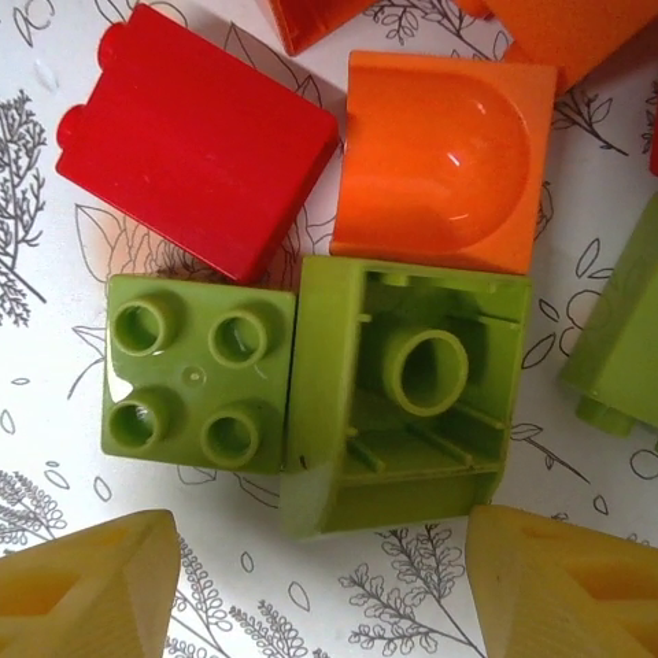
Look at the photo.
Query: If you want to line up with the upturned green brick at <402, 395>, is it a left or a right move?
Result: Right.
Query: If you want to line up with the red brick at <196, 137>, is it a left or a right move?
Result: Left.
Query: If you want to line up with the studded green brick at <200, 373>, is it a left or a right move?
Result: Left.
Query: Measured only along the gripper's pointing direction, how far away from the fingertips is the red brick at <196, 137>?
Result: 23 mm ahead.
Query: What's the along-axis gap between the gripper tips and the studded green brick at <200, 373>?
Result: Something like 9 mm.
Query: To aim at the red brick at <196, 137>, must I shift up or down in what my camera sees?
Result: Up.
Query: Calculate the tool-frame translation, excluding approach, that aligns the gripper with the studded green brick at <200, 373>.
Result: You'd move 21 mm left and 27 mm up.
